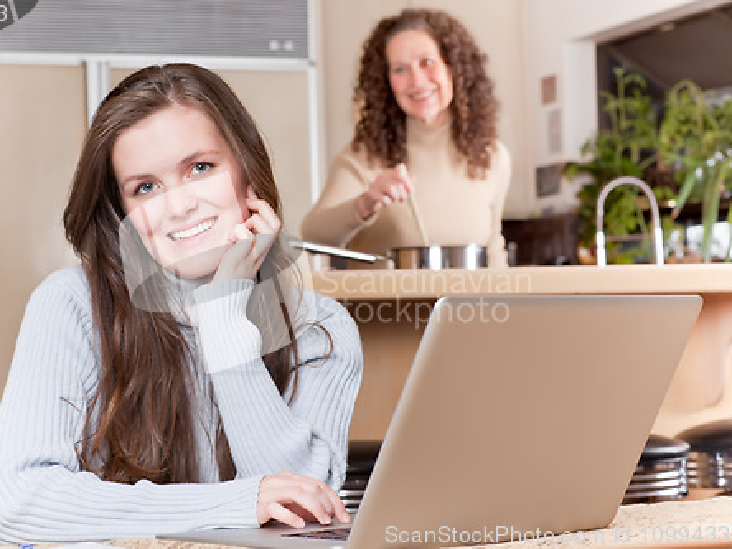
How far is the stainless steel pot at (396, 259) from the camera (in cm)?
220.5
